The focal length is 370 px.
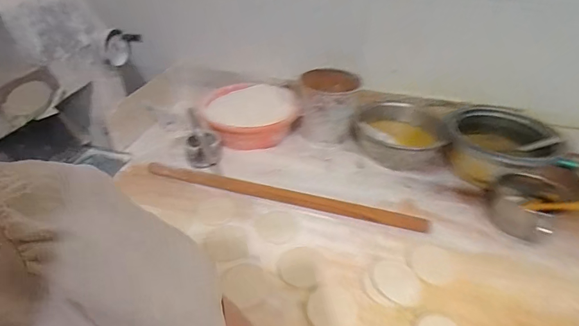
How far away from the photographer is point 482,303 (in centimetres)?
67.4

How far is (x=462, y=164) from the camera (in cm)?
99.2

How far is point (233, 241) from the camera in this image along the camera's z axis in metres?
0.76

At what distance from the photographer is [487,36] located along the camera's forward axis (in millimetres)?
1012

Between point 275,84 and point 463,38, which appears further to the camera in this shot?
point 275,84

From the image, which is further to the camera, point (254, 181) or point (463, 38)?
point (463, 38)

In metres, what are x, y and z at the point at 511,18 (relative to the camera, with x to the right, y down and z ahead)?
(0.564, -0.368, 0.975)

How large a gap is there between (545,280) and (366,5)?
0.92 m

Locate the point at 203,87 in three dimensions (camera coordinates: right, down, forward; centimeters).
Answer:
(-30.7, -26.8, 128.9)

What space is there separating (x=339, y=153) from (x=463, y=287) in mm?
479

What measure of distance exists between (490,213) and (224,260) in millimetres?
583

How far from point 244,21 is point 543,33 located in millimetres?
867

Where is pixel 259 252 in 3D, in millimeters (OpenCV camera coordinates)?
(-62, 179, 740)

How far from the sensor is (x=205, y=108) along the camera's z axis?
45.69 inches

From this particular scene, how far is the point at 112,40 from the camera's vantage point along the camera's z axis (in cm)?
94.7

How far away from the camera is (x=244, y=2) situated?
1163 millimetres

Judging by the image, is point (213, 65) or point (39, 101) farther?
point (213, 65)

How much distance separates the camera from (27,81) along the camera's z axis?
2.360 ft

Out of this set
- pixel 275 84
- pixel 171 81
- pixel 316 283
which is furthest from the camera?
pixel 171 81

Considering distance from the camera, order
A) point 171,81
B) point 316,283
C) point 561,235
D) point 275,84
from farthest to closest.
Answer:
point 171,81 > point 275,84 > point 561,235 > point 316,283

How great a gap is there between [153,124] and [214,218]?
53.5cm

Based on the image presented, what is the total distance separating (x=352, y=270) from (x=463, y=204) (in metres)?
0.34

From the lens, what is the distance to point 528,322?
2.139ft
